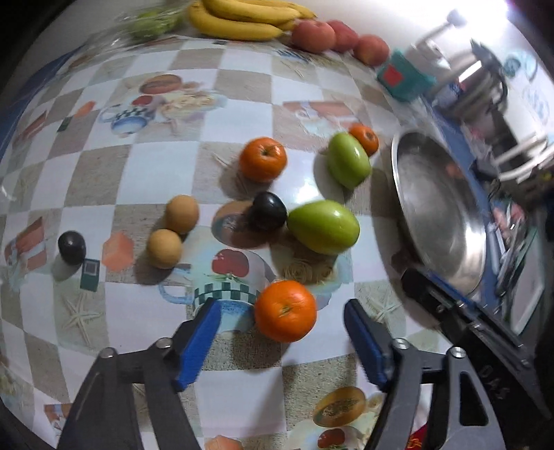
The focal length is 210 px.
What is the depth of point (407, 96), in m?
0.27
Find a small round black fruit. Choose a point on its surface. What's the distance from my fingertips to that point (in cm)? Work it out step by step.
Where the fingertips would meet: pixel (280, 299), depth ≈ 13.1 cm
Small round black fruit: pixel (266, 214), depth ≈ 14.2 cm
Ahead = object depth - fingertip depth = 14.2 - 13.1 = 1.1 cm
Right of the fingertips ≈ -0.9 cm
Down from the fingertips ≈ -5.4 cm
Total distance = √(ahead² + right² + down²) = √(1.1² + (-0.9)² + (-5.4)²) = 5.6 cm
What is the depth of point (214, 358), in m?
0.13
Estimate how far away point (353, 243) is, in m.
0.15
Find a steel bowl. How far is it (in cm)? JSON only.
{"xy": [443, 221], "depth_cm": 23.2}
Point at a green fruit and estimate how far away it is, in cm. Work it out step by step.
Location: (324, 225)
Edges: (303, 205), (347, 249)
Size in pixels = √((347 - 303)² + (249 - 205)²) = 62 px
Actual size ≈ 4.3 cm
Depth = focal length · actual size / size in pixels = 210 · 4.3 / 62 = 14.6 cm
